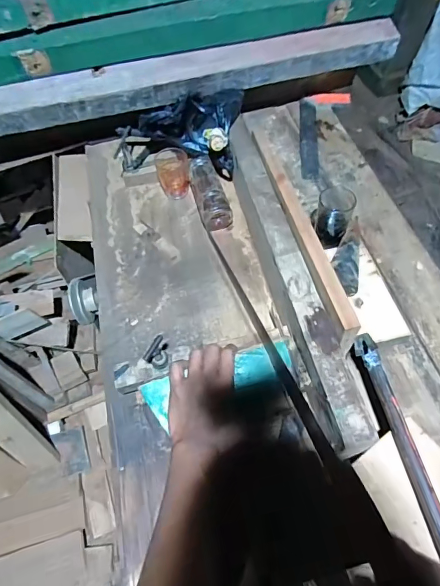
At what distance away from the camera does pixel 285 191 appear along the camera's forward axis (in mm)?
674

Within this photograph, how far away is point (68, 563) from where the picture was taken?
1187 millimetres

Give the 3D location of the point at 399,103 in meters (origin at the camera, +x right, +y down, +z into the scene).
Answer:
(0.938, -0.988, 2.053)

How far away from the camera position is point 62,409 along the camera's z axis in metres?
1.329

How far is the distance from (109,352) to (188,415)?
0.227 m

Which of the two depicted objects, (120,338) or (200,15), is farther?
(200,15)

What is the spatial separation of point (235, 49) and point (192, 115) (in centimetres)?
20.1

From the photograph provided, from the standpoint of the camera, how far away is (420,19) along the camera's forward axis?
177.4 centimetres

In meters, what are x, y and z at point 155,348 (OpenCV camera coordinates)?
(-0.093, 0.080, 0.568)

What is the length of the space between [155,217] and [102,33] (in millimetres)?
378

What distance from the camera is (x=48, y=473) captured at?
49.08 inches

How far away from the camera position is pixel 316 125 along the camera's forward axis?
945mm

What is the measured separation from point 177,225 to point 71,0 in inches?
18.44

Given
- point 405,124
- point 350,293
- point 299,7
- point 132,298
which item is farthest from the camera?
point 405,124

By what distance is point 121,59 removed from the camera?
822 mm

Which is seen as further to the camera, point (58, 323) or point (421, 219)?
point (421, 219)

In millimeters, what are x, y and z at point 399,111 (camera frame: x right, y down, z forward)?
(935, -948, 2052)

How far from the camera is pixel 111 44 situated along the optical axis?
0.799 meters

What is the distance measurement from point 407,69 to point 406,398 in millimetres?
1951

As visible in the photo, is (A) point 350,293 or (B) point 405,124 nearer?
(A) point 350,293

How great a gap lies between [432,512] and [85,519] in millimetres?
1123

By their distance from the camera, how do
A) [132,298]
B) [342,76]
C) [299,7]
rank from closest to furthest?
1. [132,298]
2. [299,7]
3. [342,76]

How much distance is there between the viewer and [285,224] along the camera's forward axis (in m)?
0.656
